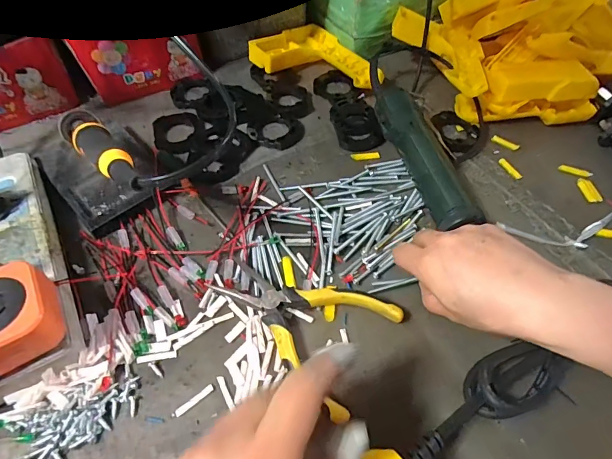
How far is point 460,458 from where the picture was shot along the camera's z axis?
10.18 inches

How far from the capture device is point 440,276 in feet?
0.876

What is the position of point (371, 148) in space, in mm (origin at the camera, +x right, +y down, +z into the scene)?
(73, -89, 432)

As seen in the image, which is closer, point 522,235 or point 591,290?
point 591,290

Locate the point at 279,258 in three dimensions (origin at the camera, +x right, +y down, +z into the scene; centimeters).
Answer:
(-2.3, 2.6, 35.5)

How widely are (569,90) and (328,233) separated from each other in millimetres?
324

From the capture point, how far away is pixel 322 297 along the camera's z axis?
1.024 feet

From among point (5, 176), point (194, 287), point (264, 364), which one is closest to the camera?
point (264, 364)

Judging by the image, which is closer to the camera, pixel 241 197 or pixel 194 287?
pixel 194 287

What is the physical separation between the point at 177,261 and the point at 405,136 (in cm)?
24.6

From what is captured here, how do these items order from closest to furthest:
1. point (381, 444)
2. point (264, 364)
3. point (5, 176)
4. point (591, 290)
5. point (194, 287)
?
point (591, 290), point (381, 444), point (264, 364), point (194, 287), point (5, 176)

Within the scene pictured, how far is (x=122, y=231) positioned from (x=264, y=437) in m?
0.277

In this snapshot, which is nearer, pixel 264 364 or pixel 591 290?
pixel 591 290

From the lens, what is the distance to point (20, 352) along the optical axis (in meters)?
0.263

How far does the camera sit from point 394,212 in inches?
14.81

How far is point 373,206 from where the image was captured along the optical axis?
381 millimetres

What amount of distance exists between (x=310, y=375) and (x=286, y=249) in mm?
191

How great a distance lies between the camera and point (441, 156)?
14.78 inches

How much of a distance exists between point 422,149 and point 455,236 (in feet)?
0.434

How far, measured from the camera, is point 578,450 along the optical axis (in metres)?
0.262

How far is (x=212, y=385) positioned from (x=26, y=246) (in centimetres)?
18.9

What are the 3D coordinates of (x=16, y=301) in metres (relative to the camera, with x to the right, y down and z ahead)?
(-0.183, 0.046, 0.266)

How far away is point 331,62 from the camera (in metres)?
0.506
